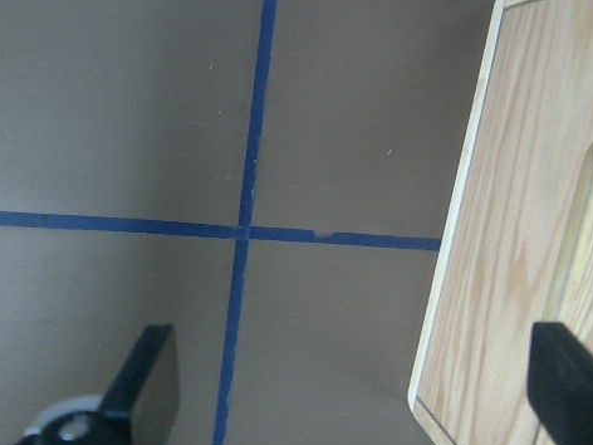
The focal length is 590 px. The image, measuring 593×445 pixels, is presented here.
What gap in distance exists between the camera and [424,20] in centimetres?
43.1

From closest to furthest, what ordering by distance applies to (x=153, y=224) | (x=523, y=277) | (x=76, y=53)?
1. (x=523, y=277)
2. (x=76, y=53)
3. (x=153, y=224)

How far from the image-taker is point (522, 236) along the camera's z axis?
0.366m

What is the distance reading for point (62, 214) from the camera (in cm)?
41.1

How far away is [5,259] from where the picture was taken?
16.11 inches

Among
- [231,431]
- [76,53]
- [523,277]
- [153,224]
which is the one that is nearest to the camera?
[523,277]

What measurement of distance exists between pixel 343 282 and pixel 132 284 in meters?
0.158

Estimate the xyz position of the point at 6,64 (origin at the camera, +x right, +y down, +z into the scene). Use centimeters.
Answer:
(-19.0, -10.4, 38.6)

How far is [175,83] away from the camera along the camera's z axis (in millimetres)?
408

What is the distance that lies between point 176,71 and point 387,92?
15.5cm

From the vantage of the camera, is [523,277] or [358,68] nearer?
[523,277]

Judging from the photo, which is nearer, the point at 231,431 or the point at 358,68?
the point at 358,68

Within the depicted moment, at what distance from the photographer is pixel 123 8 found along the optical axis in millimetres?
392

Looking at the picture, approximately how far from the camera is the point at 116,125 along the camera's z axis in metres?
0.406

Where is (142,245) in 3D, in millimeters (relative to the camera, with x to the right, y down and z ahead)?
(-110, 16, 425)

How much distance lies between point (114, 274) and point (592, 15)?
0.351m

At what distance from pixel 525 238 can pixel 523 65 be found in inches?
4.73

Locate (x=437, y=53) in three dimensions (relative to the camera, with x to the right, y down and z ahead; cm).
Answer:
(10.7, -12.8, 43.8)

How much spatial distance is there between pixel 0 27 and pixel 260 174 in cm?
19.6

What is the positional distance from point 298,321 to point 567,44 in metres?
0.268

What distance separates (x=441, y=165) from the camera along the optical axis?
0.458 meters

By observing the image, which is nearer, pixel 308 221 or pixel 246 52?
pixel 246 52

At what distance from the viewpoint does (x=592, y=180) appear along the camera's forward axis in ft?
1.016
